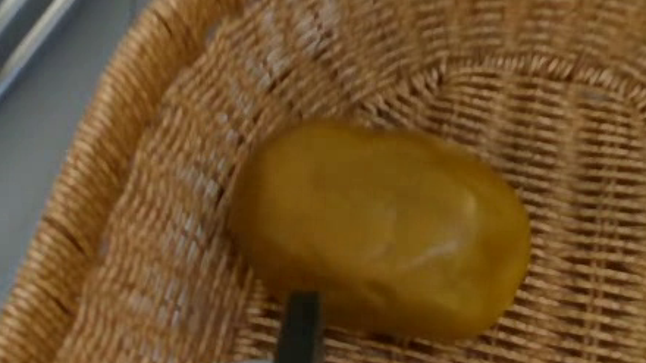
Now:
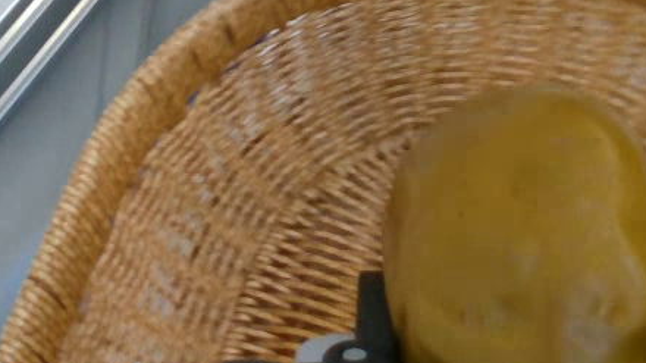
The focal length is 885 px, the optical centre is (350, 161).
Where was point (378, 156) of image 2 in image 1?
[410, 91]
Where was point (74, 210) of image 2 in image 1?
[88, 149]
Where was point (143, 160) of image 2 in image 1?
[161, 97]
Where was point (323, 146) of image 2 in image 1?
[353, 81]
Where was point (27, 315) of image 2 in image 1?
[42, 258]
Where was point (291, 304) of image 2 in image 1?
hidden
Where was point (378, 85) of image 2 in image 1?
[409, 17]
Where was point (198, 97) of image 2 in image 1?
[219, 30]
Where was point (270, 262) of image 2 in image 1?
hidden
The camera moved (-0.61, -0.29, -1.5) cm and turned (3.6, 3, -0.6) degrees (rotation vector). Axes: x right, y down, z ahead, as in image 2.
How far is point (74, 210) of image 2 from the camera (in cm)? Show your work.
Match in image 1: (88, 149)
Lens distortion: small
With the camera's turn undone = (88, 149) rotated by (-3.6, -3, 0.6) degrees = (36, 202)
Parallax in x = 36 - 74 = -38 px
Pixels from centre = 36 - 350 = -314 px
Depth = (focal length * move right - pixels from centre * move ahead) / parallax = (885 * (-0.61) - (-314) * (-1.5)) / (-38) = (-539.85 - 471) / (-38) = -1010.85 / (-38) = 26.6 cm
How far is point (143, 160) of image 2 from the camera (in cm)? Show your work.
Match in image 1: (161, 97)
Lens distortion: small
With the camera's turn undone = (161, 97) rotated by (-3.6, -3, 0.6) degrees = (113, 150)
Parallax in x = 113 - 143 = -30 px
Pixels from centre = 113 - 350 = -237 px
Depth = (focal length * move right - pixels from centre * move ahead) / parallax = (885 * (-0.61) - (-237) * (-1.5)) / (-30) = (-539.85 - 355.5) / (-30) = -895.35 / (-30) = 29.8 cm
